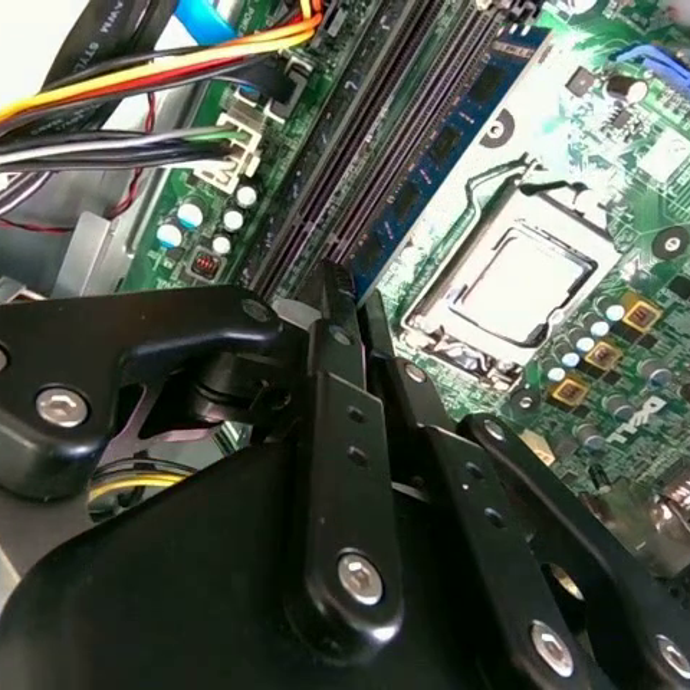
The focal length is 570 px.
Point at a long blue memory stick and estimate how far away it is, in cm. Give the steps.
Position in the image: (437, 164)
Opposite edges: (353, 277), (530, 29)
Size in the image = √((530 - 353)² + (277 - 29)²) = 305 px
Actual size ≈ 7.9 cm
Distance from the camera = focal length · actual size / size in the image = 570 · 7.9 / 305 = 14.8 cm
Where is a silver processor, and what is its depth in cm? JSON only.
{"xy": [516, 288], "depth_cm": 19.0}
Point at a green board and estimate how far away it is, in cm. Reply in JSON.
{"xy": [646, 201], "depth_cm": 18.0}
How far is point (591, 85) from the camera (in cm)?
16.1
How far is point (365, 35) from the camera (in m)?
0.150
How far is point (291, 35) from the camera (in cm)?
12.6
